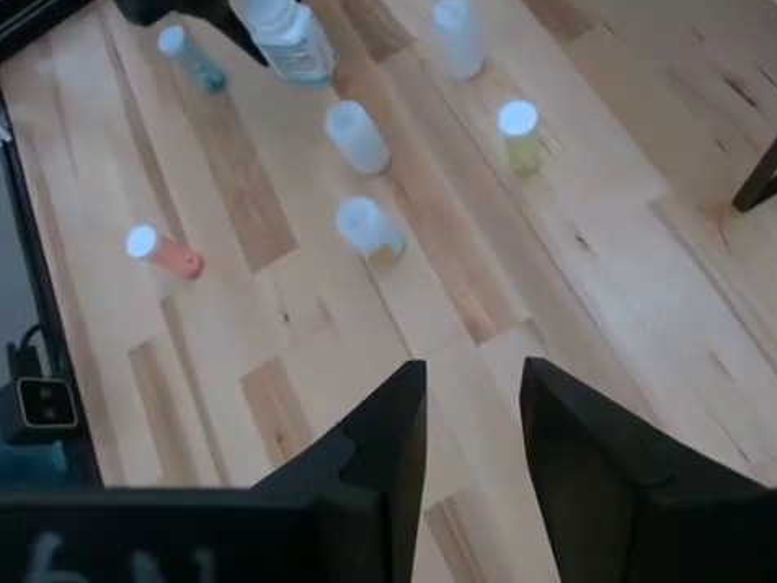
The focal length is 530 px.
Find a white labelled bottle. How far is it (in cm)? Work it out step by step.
Pixel: (456, 22)
Endpoints: (439, 43), (481, 30)
Apparent size = sqrt((481 - 439)^2 + (43 - 30)^2) = 44 px
True size: about 3.4 cm
Depth = focal length * true size / apparent size = 530 * 3.4 / 44 = 41.0 cm
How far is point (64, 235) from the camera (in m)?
0.51
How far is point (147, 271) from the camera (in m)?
0.47
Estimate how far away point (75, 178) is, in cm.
52.3
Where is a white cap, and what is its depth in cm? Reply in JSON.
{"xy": [144, 237], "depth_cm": 40.1}
